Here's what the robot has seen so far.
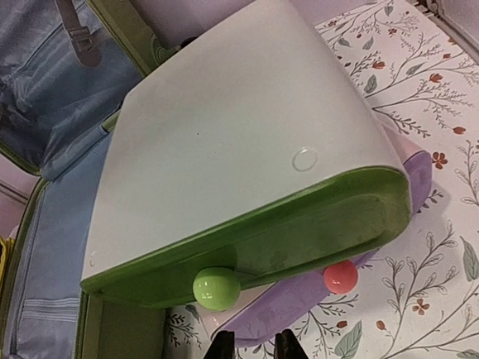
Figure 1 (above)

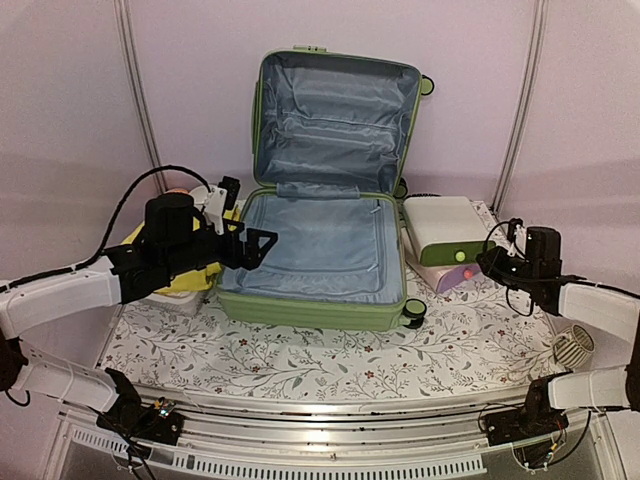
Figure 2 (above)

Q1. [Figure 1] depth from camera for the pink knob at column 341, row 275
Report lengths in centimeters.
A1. 17.1

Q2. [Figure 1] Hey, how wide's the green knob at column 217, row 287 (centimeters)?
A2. 2.4

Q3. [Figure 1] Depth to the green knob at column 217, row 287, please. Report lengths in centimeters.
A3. 12.8

